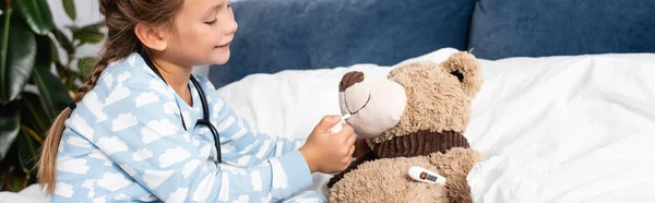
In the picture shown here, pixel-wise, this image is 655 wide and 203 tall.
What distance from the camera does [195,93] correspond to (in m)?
1.13

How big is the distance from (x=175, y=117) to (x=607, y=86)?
28.5 inches

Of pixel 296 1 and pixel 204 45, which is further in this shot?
pixel 296 1

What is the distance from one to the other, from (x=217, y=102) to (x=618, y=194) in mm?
717

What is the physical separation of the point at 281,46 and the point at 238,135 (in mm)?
617

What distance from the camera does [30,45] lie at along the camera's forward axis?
165 centimetres

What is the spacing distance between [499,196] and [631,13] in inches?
30.2

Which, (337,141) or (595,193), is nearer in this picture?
(595,193)

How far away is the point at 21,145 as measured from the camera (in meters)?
1.81

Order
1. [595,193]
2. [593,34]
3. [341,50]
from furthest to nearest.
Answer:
[341,50] > [593,34] > [595,193]

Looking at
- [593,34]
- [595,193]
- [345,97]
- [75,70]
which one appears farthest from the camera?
[75,70]

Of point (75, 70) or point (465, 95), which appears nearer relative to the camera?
point (465, 95)

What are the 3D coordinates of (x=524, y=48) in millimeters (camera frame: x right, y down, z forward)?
(465, -125, 1479)

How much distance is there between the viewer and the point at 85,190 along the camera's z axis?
0.99 m

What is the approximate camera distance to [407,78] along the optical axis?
3.07ft

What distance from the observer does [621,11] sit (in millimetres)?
1336

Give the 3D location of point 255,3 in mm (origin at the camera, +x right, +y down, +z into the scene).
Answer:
(-216, -296, 1896)

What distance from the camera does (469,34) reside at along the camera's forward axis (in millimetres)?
1635

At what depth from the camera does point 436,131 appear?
0.93m

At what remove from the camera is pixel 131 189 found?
1.00 metres

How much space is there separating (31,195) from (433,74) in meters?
0.83

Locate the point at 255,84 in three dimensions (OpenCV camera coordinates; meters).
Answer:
(-0.18, -0.04, 1.55)

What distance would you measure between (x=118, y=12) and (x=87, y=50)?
1.35 m
